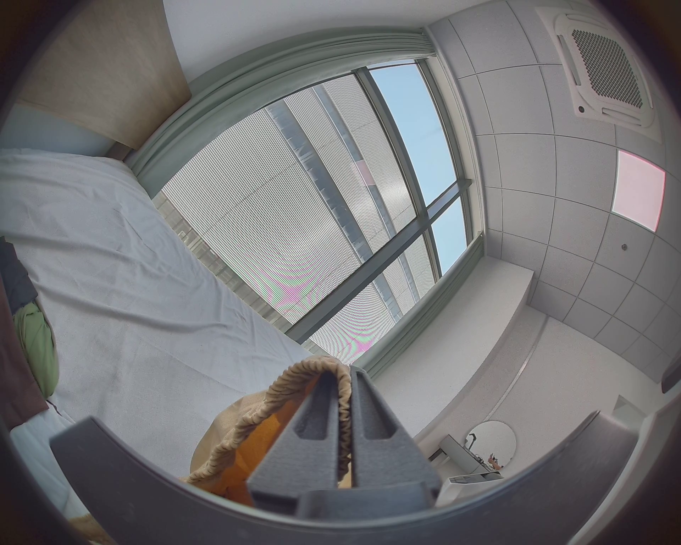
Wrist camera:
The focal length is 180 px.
<question>Need depth of the spot at [349, 225] from the camera.
(A) 0.7 m
(B) 1.0 m
(C) 1.4 m
(D) 0.5 m</question>
<answer>(C) 1.4 m</answer>
<question>Is the spot at [249, 141] nearer to the camera than the spot at [448, 404], or the other way round?
(A) the spot at [249, 141]
(B) the spot at [448, 404]</question>
<answer>(A) the spot at [249, 141]</answer>
<question>Does the spot at [422, 167] or the spot at [263, 280] sit farther from the camera?
(A) the spot at [422, 167]
(B) the spot at [263, 280]</question>
<answer>(A) the spot at [422, 167]</answer>
<question>Quick one: the spot at [203, 133] or the spot at [448, 360], which is farther out from the camera?
(A) the spot at [448, 360]
(B) the spot at [203, 133]</question>
<answer>(A) the spot at [448, 360]</answer>
